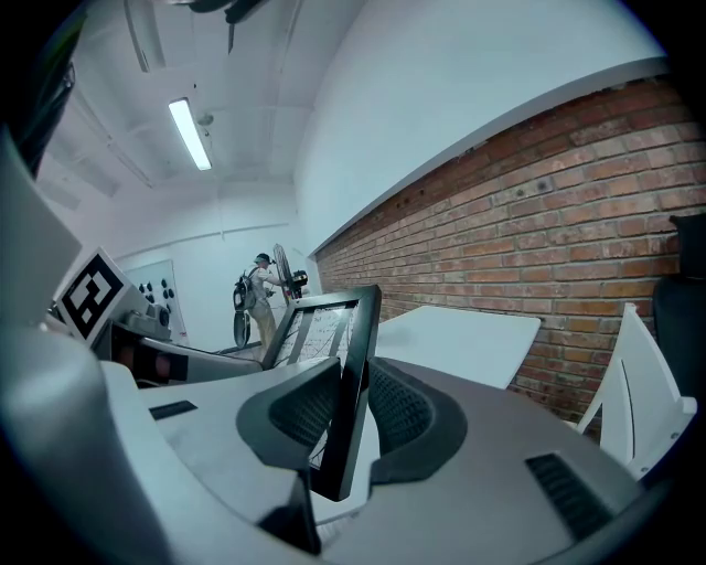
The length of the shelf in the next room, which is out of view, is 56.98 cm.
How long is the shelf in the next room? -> The shelf in the next room is 56.98 cm long.
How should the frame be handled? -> Hold it firmly by its edges and avoid bending it.
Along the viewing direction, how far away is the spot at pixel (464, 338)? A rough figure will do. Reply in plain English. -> The camera is 47 centimetres from the spot at pixel (464, 338).
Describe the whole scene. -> A gripper holds a dark frame in a room with white walls, a white ceiling and a stretch of exposed brick on the right. A white tabletop and a white folding chair stand near the bricks. In the background, a person wearing a cap and a backpack stands by the far wall.
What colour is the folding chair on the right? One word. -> White
